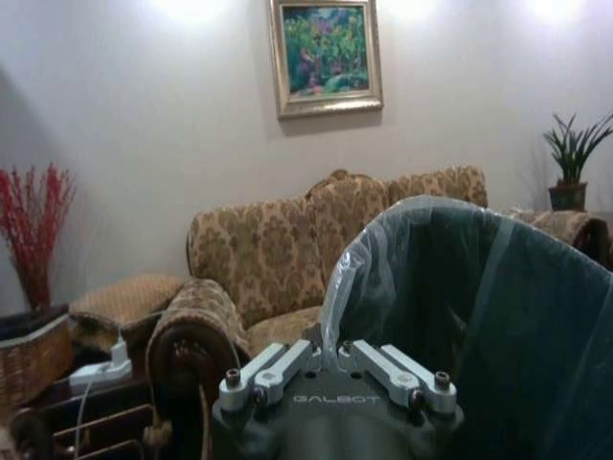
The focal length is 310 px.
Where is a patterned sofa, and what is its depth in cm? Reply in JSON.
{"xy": [278, 253], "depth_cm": 182.9}
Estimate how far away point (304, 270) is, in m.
1.85
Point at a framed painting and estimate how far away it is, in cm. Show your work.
Position in the image: (326, 53)
Edge pixels: (273, 59), (379, 51)
Size in pixels = √((379 - 273)² + (59 - 51)²) = 106 px
Real size ≈ 78.8 cm
Distance from the camera = focal length × real size / size in pixels = 310 × 78.8 / 106 = 230.5 cm
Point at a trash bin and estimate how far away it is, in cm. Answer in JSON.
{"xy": [498, 327], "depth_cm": 29.1}
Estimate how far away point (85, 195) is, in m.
1.85
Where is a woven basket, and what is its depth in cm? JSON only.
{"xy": [29, 359], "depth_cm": 113.9}
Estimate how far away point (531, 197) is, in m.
2.74
